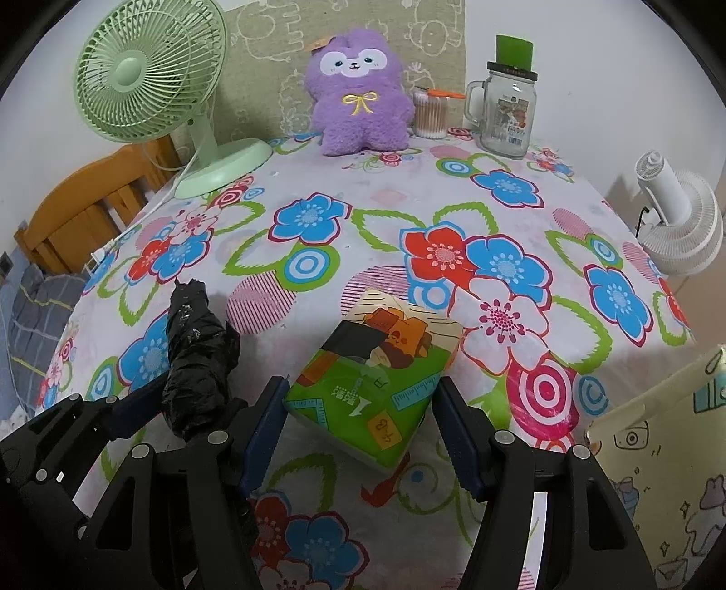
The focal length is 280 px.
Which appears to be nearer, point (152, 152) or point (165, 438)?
point (165, 438)

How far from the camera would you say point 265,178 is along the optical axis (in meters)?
0.310

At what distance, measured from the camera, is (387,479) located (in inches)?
4.49

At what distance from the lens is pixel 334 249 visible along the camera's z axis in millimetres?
211

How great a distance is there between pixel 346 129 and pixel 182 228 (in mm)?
233

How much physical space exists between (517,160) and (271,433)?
0.424m

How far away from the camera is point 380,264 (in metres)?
0.197

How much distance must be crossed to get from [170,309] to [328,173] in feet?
0.770

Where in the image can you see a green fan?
(154, 77)

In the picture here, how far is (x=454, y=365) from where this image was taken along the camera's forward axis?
0.146 meters

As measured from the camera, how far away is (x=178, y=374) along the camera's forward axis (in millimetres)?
105

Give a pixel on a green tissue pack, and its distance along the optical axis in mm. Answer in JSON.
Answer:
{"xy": [377, 386], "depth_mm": 105}

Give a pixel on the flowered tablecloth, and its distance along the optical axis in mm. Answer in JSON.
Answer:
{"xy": [409, 200], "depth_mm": 246}

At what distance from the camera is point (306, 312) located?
17.6 cm

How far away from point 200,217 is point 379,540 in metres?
0.339

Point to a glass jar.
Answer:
(506, 114)

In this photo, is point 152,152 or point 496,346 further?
point 152,152

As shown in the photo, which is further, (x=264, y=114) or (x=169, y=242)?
(x=264, y=114)

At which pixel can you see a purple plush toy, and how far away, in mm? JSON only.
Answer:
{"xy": [359, 95], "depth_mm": 274}

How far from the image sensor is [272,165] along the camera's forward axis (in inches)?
13.20

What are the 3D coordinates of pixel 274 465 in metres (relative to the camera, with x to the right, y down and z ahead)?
(-0.044, 0.078, 0.121)

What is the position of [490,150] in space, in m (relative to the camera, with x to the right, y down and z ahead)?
(0.185, -0.229, 0.321)
